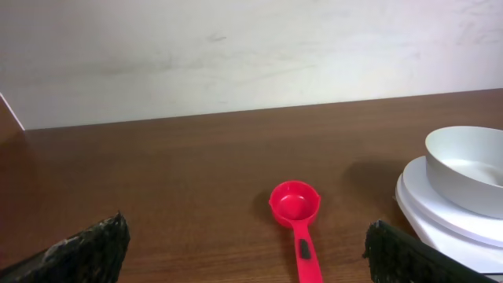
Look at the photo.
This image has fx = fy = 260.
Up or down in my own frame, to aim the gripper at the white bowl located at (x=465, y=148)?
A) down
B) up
A) down
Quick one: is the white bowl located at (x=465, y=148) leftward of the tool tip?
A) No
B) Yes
A) No
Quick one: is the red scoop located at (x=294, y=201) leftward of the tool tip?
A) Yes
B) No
B) No
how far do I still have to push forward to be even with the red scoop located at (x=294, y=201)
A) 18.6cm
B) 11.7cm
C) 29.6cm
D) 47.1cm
A) 18.6cm
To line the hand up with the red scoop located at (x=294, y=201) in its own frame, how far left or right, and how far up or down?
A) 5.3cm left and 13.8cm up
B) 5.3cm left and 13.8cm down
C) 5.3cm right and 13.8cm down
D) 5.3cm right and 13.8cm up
C) 5.3cm right and 13.8cm down
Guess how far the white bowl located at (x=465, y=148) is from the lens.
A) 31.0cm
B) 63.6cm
A) 31.0cm
